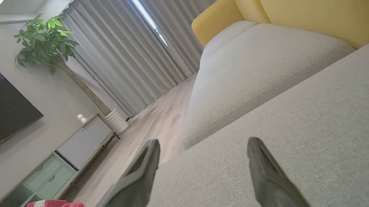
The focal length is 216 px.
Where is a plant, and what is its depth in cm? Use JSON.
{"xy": [46, 42], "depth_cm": 281.4}
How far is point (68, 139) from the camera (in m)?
2.43
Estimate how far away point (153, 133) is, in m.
2.28
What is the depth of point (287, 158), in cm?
26.4
